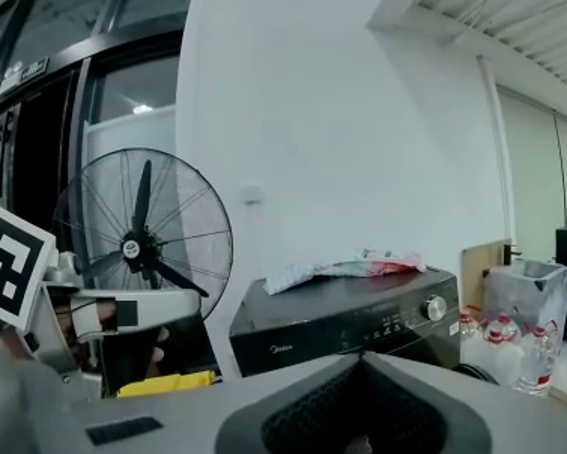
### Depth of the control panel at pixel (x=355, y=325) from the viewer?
0.450 m from the camera.

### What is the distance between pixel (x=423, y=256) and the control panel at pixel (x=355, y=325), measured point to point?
Approximately 1.040 m.

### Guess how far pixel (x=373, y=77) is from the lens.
Looks like 1.211 m.

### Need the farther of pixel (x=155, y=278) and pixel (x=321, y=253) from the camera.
It would be pixel (x=321, y=253).

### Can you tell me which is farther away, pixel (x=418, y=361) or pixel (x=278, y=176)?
That would be pixel (x=278, y=176).

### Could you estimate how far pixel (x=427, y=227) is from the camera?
I'd say 1.217 m.

